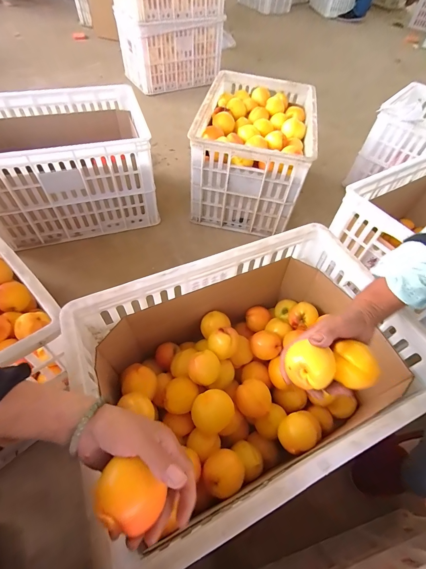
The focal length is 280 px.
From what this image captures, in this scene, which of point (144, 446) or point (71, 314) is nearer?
point (144, 446)

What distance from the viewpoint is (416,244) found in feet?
1.269

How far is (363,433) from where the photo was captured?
33.7 centimetres

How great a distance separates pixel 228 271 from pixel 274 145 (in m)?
0.494

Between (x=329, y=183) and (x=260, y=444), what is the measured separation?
3.500 ft

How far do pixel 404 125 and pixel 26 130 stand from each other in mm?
1200

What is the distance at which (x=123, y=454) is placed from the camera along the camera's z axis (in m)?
0.249

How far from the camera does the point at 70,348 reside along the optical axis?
1.298 feet

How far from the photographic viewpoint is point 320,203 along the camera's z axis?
122.8 centimetres

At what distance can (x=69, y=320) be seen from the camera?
1.353ft

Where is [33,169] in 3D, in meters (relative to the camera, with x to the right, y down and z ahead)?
(-0.454, -0.290, 0.699)

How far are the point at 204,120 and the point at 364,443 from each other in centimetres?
86.3

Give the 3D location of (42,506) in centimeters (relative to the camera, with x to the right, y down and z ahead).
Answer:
(-32.4, 42.0, 52.6)

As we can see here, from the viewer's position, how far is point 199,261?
1.603 feet

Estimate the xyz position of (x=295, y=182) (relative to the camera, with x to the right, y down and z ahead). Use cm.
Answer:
(23.0, -28.5, 77.2)

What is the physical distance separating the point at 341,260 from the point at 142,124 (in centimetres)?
82.4

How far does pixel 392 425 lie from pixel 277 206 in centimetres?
66.3

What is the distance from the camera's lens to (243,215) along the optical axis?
0.915 meters

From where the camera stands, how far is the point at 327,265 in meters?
0.559

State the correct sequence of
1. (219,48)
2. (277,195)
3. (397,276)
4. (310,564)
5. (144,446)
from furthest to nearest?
1. (219,48)
2. (277,195)
3. (310,564)
4. (397,276)
5. (144,446)

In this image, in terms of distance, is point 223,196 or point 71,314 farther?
point 223,196

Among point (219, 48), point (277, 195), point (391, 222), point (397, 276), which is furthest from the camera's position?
point (219, 48)
